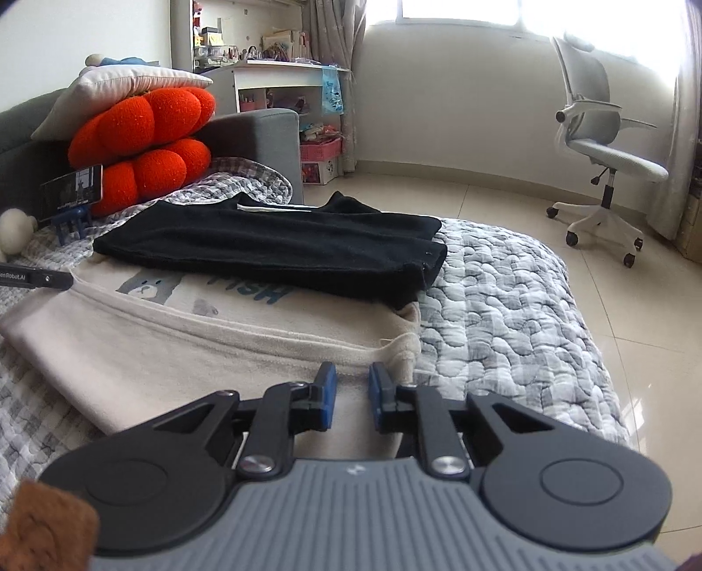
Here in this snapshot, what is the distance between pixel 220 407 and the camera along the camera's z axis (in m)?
0.077

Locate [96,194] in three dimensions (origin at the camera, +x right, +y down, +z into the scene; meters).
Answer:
(-0.464, -0.176, 0.437)

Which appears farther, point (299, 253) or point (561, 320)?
point (299, 253)

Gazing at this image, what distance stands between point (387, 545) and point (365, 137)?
2254mm

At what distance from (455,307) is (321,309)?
0.095 meters

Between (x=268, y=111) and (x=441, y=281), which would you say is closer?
(x=441, y=281)

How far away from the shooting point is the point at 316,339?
186mm

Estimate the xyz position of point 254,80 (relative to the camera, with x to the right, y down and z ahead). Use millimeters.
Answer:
(-410, -886, 1122)

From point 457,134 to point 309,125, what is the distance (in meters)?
0.930

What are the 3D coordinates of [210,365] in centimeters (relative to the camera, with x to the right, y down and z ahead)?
(-8.3, 4.3, 17.6)

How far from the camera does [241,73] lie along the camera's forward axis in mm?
1035

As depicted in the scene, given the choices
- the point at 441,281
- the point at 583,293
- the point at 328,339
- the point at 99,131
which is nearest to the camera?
the point at 328,339

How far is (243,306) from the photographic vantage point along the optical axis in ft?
0.749

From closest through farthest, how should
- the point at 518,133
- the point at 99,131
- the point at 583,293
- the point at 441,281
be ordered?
1. the point at 441,281
2. the point at 99,131
3. the point at 583,293
4. the point at 518,133

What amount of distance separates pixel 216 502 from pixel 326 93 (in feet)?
6.135

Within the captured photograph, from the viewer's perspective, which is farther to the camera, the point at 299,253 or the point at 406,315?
the point at 299,253

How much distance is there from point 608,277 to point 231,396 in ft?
4.525

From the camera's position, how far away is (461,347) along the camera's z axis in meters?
0.192

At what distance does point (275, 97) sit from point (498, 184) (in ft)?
4.825

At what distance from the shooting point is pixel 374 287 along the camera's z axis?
216 mm

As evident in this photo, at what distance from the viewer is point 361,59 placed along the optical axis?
1732mm

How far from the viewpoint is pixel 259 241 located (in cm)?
28.1

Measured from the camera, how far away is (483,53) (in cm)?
145.0
